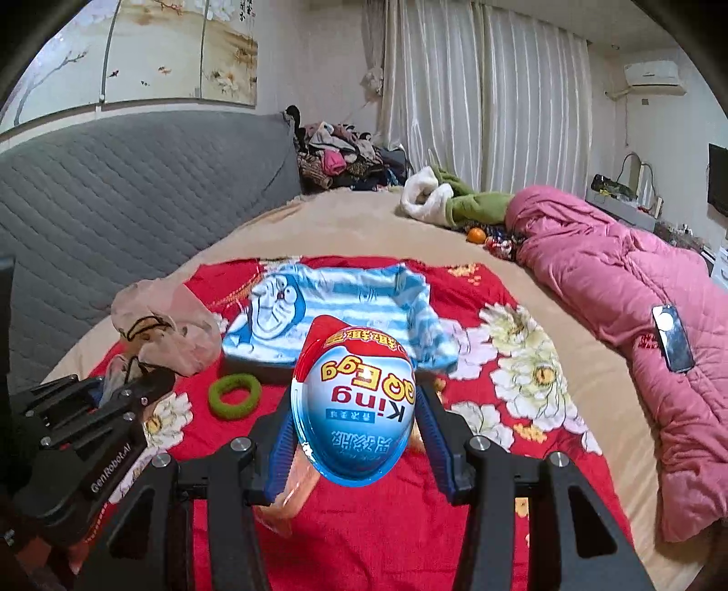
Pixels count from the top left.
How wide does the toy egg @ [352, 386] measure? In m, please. 0.047 metres
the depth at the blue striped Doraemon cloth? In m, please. 0.540 metres
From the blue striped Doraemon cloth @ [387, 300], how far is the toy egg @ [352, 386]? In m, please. 0.457 metres
